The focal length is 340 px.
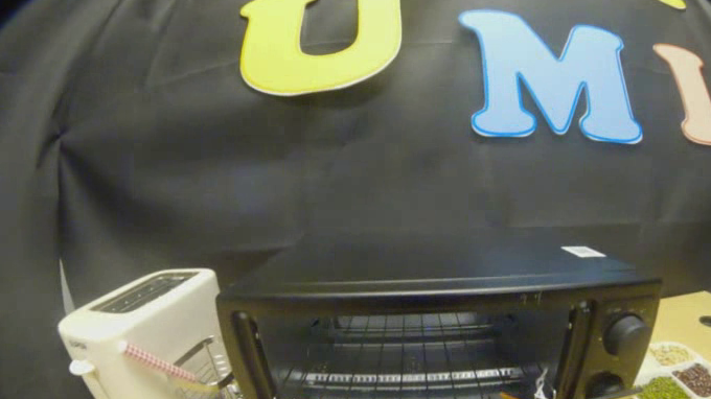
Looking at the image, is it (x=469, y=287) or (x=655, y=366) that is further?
(x=655, y=366)

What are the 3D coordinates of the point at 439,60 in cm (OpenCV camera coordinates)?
(13.6, -28.8, 53.6)

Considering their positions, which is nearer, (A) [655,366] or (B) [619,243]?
(A) [655,366]

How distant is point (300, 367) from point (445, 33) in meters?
0.642

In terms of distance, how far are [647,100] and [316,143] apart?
0.679 meters

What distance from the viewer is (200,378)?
312 mm

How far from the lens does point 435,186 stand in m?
0.539

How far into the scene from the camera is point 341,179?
55.6 cm

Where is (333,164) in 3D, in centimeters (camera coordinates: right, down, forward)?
(-3.8, -6.7, 55.7)

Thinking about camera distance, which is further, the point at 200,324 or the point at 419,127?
the point at 419,127

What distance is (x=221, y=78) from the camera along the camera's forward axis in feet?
1.898

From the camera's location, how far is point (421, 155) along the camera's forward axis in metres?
0.540

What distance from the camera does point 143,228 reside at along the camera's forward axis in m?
0.605

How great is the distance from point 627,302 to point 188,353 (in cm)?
45.1

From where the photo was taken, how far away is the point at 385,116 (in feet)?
1.791

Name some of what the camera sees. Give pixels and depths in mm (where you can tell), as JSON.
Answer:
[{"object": "wire basket", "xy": [215, 390]}, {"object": "bean dish", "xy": [671, 392]}, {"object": "white toaster", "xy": [145, 356], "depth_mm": 251}, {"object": "black electric oven", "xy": [443, 278], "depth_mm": 230}]

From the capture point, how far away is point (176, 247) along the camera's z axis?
59.8 cm

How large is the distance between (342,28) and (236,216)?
442 mm
